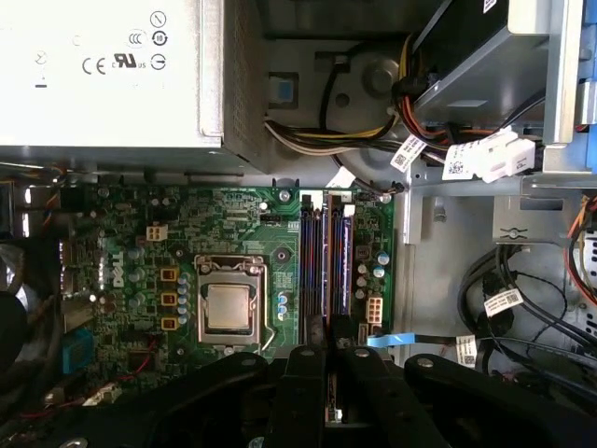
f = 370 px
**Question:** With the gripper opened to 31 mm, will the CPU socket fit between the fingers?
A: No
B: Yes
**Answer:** A

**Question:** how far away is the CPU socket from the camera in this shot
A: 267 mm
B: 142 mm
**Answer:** A

